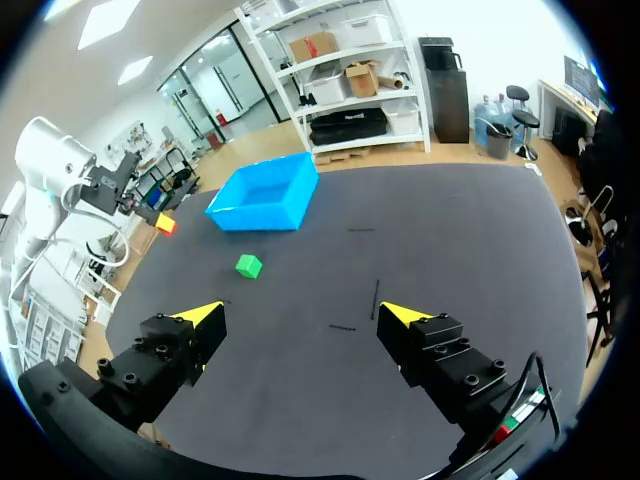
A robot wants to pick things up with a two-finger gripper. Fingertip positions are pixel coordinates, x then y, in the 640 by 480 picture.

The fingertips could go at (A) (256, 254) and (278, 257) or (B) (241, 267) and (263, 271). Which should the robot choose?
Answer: B

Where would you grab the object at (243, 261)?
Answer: [[240, 283], [263, 255]]

